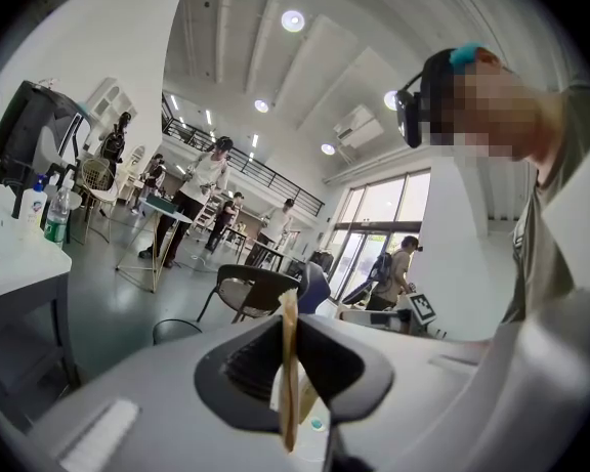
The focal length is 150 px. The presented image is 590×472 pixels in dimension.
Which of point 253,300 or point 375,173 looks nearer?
point 253,300

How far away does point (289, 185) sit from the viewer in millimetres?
5464

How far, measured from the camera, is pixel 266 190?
16.445 feet

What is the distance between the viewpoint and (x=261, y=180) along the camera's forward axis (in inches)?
203.90

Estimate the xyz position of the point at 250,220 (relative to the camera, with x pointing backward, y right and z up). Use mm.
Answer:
(-4997, -1475, 520)

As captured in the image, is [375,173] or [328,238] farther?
[328,238]

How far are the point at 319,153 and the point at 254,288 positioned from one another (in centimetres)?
611.2

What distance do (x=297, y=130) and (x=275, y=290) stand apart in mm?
6112

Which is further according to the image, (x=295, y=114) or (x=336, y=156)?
(x=336, y=156)

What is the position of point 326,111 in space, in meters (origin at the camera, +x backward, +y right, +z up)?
(-4.062, 1.006, 3.869)

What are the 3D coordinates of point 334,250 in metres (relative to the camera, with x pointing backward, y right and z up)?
(-5.069, 1.316, -0.472)

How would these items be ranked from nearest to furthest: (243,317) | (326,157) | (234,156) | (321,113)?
(243,317) < (321,113) < (234,156) < (326,157)

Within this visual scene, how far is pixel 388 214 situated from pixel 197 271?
437.6cm

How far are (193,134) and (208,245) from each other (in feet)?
13.49

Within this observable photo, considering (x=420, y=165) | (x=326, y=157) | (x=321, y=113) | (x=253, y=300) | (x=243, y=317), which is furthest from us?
(x=326, y=157)

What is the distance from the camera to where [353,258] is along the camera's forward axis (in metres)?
4.25

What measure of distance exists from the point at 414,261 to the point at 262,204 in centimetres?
470.9

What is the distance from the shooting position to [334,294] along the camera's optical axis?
4.23m

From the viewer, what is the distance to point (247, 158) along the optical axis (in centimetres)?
502.7

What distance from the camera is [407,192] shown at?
349.7 cm

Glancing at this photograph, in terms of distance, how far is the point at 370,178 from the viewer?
4.62 metres

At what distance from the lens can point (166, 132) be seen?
3.49m

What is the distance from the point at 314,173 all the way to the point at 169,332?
6.11 metres
